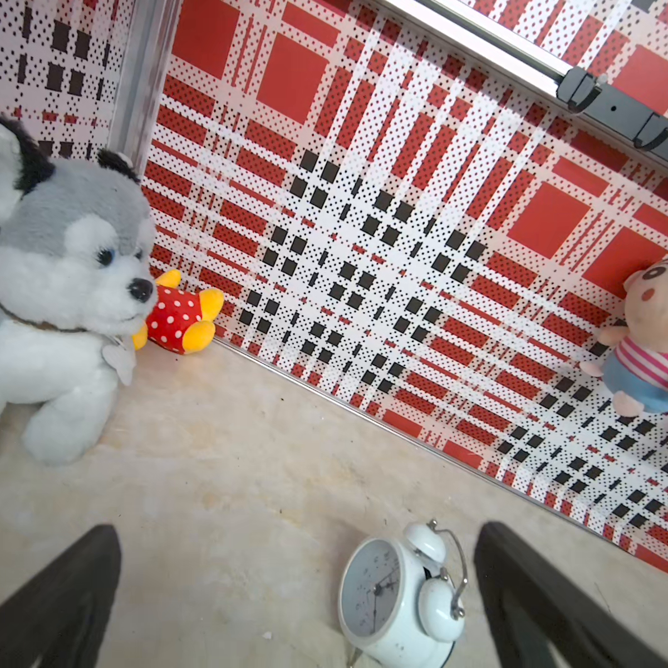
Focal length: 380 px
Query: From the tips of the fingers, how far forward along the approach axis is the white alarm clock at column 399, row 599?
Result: 9.0 centimetres.
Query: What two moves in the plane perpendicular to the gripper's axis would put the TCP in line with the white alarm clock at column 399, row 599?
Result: 7.1 centimetres right; 18.3 centimetres down.
